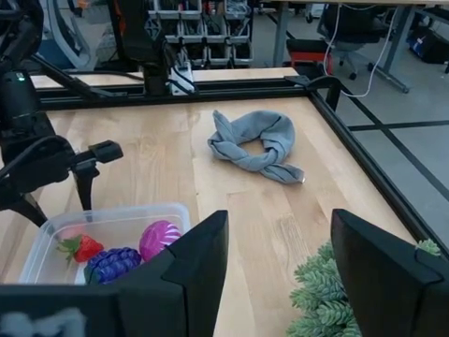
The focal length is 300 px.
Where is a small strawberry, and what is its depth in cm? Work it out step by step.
Pixel: (81, 247)
Endpoints: (77, 236), (84, 261)
Size in pixels = √((84 - 77)² + (261 - 236)²) = 26 px
True size ≈ 3.1 cm
Depth = focal length × true size / size in pixels = 300 × 3.1 / 26 = 35.8 cm
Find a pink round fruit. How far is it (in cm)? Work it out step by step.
Pixel: (162, 232)
Endpoints: (139, 249), (173, 224)
Size in pixels = √((173 - 139)² + (249 - 224)²) = 42 px
True size ≈ 4.8 cm
Depth = focal length × true size / size in pixels = 300 × 4.8 / 42 = 34.3 cm
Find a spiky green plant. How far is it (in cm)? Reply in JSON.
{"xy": [326, 321], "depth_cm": 23.5}
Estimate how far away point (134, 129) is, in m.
0.609
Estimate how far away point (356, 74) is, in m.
3.064
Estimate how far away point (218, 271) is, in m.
0.086
